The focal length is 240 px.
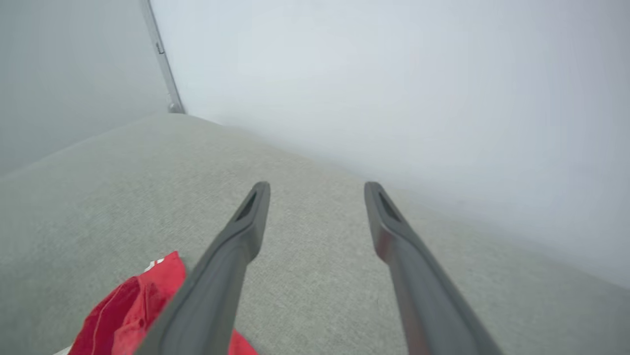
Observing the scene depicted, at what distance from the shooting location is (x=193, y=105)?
3.218 feet

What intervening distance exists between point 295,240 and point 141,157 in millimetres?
356

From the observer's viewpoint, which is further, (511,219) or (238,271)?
(511,219)

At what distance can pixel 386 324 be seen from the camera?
0.785 ft

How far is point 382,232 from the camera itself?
3.27 inches

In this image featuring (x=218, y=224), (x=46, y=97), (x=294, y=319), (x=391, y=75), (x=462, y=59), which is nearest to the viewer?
(x=294, y=319)

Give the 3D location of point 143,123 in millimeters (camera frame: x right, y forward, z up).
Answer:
(-415, 586, 126)

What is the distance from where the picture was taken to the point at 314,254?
301 mm

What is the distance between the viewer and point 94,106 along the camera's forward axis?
30.97 inches

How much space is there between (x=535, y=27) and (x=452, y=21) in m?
0.119

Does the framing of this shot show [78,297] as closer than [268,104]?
Yes

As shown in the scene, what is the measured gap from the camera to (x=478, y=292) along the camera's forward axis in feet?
0.896

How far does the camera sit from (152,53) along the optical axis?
87.5cm

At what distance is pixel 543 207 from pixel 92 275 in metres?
0.727

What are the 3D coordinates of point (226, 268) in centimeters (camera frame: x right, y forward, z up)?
(-2.6, 7.1, -2.8)

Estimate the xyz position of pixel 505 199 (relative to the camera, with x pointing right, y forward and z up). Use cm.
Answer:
(39.4, 48.4, -5.1)

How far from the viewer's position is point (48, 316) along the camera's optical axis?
0.235 metres

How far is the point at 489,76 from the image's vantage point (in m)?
0.403

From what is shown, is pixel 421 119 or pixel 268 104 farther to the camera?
pixel 268 104

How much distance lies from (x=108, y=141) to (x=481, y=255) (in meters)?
0.714

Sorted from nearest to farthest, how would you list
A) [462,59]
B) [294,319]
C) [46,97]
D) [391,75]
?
[294,319]
[462,59]
[391,75]
[46,97]

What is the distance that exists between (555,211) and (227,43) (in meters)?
0.888

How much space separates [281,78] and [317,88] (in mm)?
117
